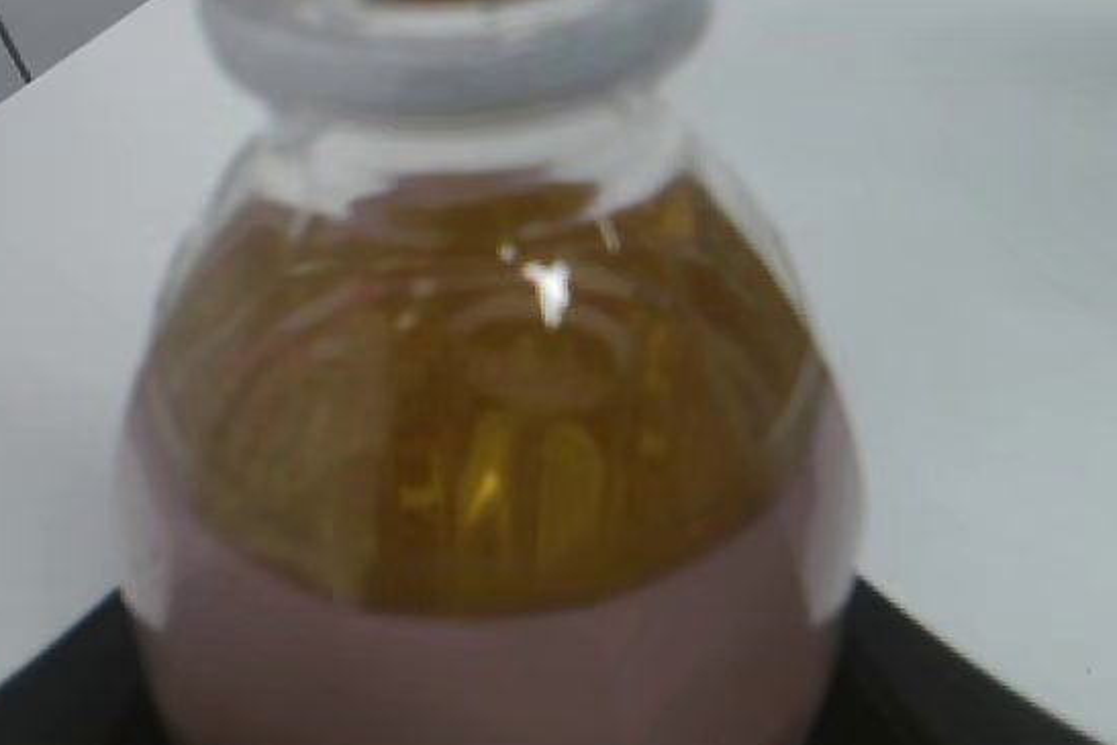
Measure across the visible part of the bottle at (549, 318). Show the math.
Physical span ≈ 21.7 cm
Endpoints: (158, 318), (805, 318)
Span in the image = 805 - 158 = 647 px
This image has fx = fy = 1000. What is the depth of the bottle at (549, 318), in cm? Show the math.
Depth = focal length * physical span / span in the image = 1000 * 21.7 / 647 = 33.5 cm
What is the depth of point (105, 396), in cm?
33.5
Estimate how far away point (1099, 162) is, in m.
0.336
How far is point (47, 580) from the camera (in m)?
0.285
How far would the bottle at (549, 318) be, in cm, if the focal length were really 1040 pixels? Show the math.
Depth = focal length * physical span / span in the image = 1040 * 21.7 / 647 = 34.9 cm
